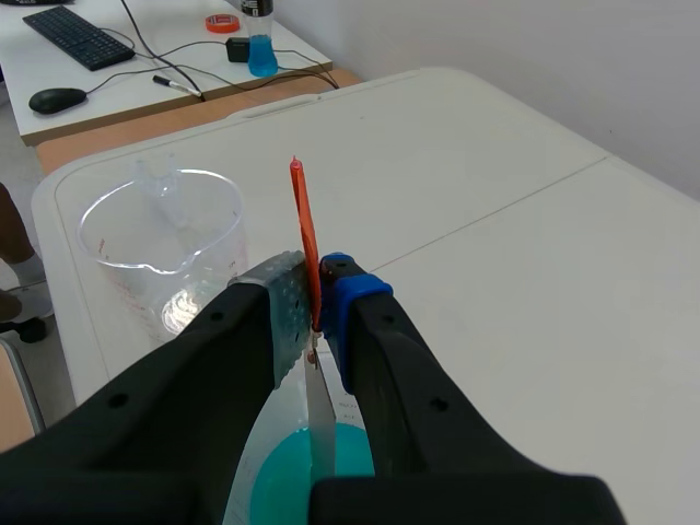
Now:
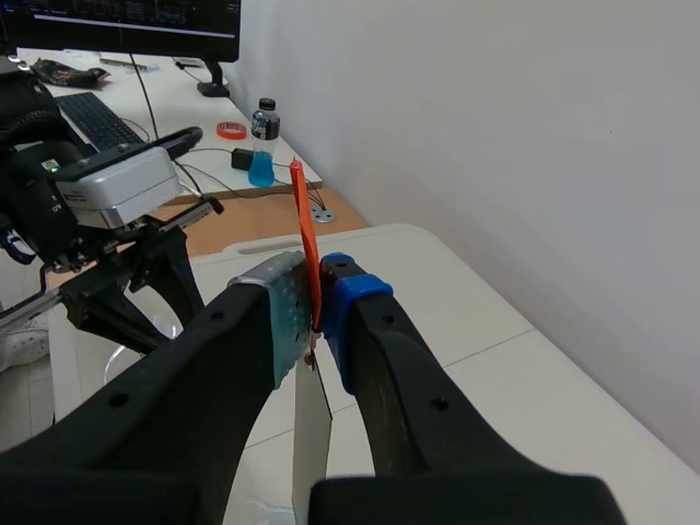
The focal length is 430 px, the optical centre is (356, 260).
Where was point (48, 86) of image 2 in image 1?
[16, 8]
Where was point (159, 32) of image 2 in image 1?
out of view
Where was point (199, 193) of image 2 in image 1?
[198, 92]
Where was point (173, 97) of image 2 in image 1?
[154, 2]
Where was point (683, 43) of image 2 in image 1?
out of view
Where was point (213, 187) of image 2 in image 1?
[213, 84]
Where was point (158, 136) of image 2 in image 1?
[143, 41]
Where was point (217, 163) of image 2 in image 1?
[212, 60]
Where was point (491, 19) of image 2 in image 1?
out of view
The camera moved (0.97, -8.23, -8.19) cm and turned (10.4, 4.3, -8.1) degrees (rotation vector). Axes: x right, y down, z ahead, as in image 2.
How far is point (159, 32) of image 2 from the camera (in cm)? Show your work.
Match in image 1: out of view, so can't triangulate
Depth ≈ 122.2 cm
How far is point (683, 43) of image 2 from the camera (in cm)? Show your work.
Match in image 1: out of view, so can't triangulate
Depth ≈ 48.8 cm
